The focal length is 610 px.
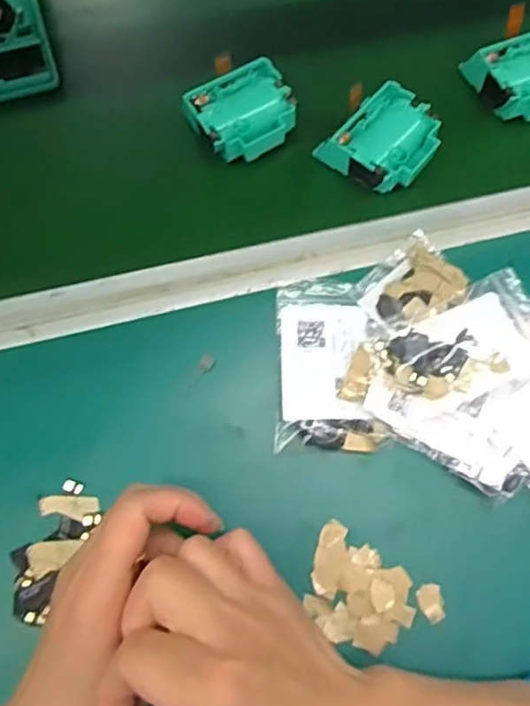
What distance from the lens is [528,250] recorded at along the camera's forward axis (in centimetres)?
44.1

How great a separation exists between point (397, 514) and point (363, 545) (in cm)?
2.8

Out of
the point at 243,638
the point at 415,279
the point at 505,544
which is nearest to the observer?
the point at 243,638

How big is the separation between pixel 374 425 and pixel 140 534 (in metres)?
0.162

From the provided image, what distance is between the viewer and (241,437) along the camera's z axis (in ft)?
1.360

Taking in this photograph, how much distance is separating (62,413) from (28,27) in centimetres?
32.0

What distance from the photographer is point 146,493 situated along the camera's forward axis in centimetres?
33.3

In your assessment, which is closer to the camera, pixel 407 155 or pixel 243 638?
pixel 243 638

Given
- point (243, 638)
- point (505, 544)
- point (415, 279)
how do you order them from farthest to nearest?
point (415, 279), point (505, 544), point (243, 638)

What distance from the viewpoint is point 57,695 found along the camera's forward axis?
0.315 meters

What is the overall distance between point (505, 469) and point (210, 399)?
19.4 cm

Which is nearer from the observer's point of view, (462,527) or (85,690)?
(85,690)

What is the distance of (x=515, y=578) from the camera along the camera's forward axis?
39.0 cm

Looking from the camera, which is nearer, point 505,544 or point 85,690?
point 85,690

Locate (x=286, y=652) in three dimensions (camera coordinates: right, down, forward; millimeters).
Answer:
(12, 129, 296)

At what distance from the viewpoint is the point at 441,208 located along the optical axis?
458 mm

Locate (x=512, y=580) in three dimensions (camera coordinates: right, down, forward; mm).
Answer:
(154, 136, 390)

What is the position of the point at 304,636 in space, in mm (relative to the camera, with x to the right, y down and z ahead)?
(21, 129, 311)

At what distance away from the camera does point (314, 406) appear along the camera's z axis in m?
0.415

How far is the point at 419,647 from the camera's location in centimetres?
38.5

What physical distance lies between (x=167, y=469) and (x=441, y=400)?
0.183m

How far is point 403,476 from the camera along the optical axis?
0.405 metres

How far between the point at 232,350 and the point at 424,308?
0.136 metres
